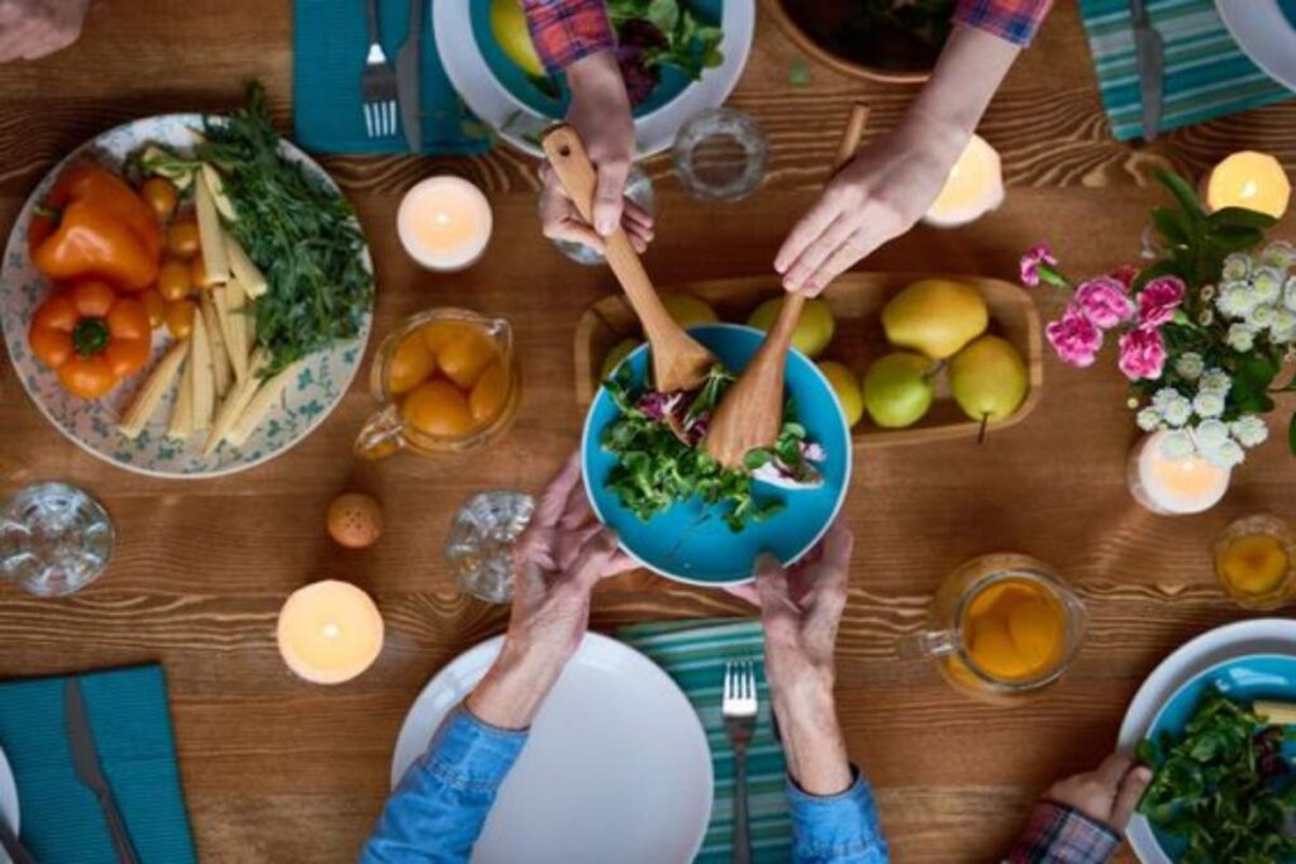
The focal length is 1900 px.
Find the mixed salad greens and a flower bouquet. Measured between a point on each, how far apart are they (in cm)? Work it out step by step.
Mixed salad greens: at (682, 457), depth ~ 151.3 cm
Flower bouquet: at (1190, 324), depth ~ 141.7 cm
Difference in the image plane ~ 39.1 cm
Depth difference = 151.3 - 141.7 = 9.6 cm
Straight-line distance = sqrt(difference in the image plane**2 + depth difference**2) = sqrt(39.1**2 + 9.6**2) = 40.3 cm
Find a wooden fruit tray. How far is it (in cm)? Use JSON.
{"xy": [844, 345], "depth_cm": 164.7}
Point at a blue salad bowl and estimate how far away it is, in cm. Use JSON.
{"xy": [703, 524], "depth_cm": 154.7}
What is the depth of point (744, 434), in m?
1.479
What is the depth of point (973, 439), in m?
1.664
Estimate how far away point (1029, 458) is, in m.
1.667
